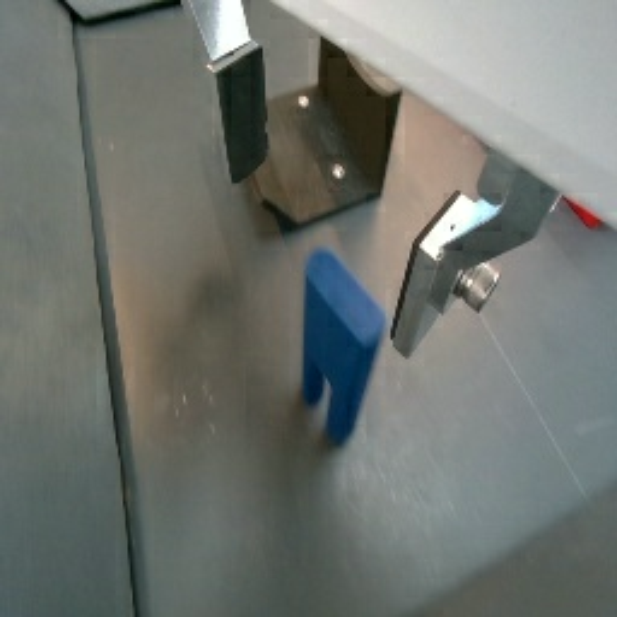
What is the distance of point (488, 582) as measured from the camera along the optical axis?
189 millimetres

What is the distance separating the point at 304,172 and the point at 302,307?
0.317 ft

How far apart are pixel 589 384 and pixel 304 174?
0.234 m

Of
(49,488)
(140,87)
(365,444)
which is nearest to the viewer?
(49,488)

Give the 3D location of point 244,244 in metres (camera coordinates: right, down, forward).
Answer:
(-0.044, -0.037, 0.292)

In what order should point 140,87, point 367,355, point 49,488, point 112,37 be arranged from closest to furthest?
point 367,355 < point 49,488 < point 140,87 < point 112,37

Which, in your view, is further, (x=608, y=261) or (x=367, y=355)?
(x=608, y=261)

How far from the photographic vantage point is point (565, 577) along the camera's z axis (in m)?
0.180

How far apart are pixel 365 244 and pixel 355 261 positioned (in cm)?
1.6

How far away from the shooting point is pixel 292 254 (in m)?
0.289

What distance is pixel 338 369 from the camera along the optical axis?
0.173 metres

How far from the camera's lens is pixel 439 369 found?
251mm

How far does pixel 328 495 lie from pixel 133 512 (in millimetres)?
112

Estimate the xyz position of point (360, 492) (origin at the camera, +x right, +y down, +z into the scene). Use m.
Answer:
(0.034, 0.081, 0.219)

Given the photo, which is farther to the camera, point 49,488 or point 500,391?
point 500,391

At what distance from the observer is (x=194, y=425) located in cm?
23.4

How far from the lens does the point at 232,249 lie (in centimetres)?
29.0

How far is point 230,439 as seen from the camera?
230 mm

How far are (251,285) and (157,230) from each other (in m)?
0.087

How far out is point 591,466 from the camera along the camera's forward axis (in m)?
0.225

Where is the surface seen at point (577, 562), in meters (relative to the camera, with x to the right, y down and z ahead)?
(0.136, 0.094, 0.184)

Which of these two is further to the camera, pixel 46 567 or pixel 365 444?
pixel 365 444

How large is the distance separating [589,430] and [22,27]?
1.687ft
